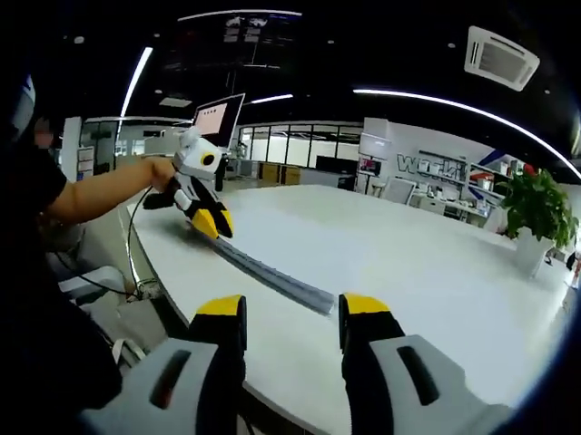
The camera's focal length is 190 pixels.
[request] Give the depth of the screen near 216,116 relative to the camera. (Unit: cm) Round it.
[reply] 68
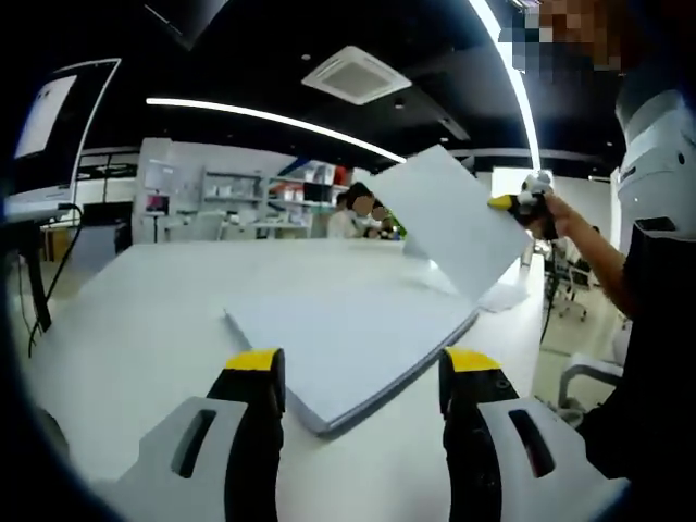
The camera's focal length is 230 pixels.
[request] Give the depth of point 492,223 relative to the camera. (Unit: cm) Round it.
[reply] 39
